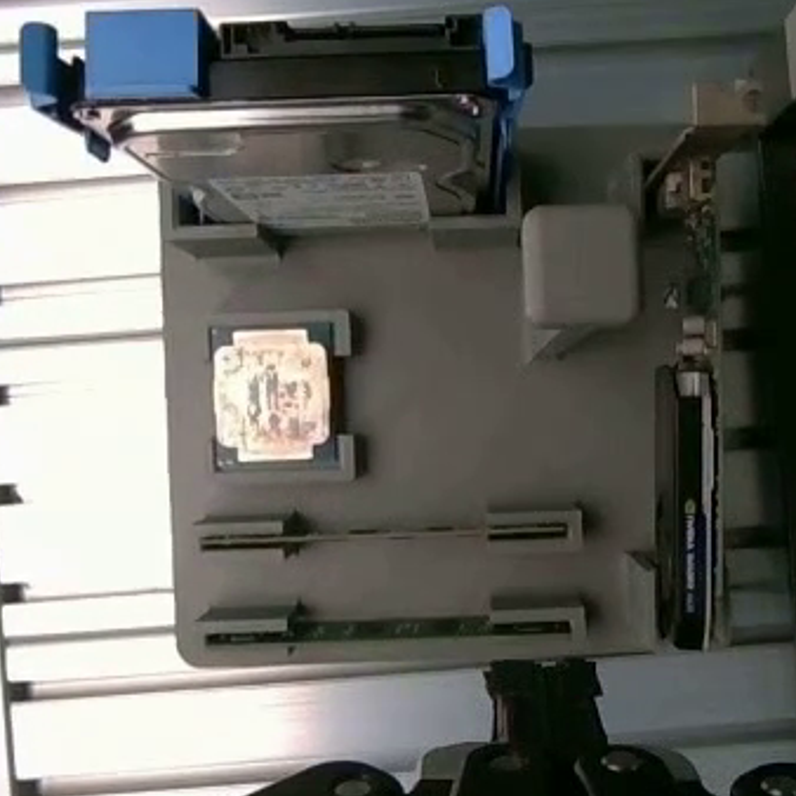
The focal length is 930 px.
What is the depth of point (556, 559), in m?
0.36
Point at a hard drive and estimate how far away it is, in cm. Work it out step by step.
Position in the image: (288, 128)
Endpoints: (67, 123), (514, 120)
Apparent size = √((514 − 67)² + (123 − 120)²) = 447 px
True size ≈ 11.1 cm
Distance = focal length × true size / apparent size = 930 × 11.1 / 447 = 23.1 cm
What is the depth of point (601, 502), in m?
0.36
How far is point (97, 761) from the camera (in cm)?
37.1
